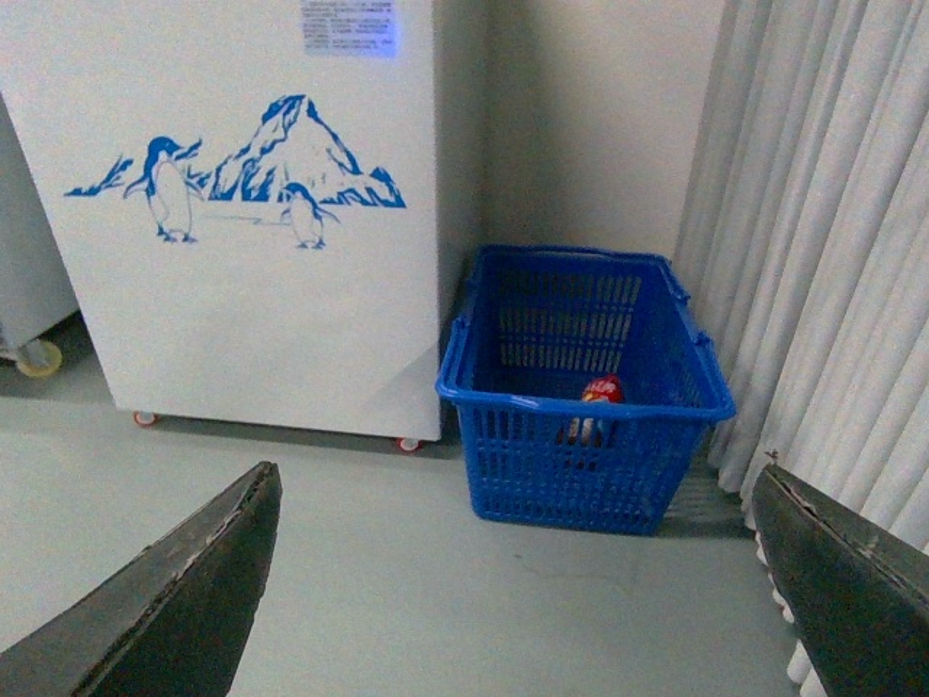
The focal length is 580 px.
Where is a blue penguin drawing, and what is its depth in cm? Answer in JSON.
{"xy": [166, 185], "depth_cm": 70.5}
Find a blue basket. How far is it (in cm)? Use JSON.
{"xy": [556, 318], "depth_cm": 102.9}
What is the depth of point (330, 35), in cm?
60.3
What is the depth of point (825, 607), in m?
0.084
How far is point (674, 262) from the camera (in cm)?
101.2
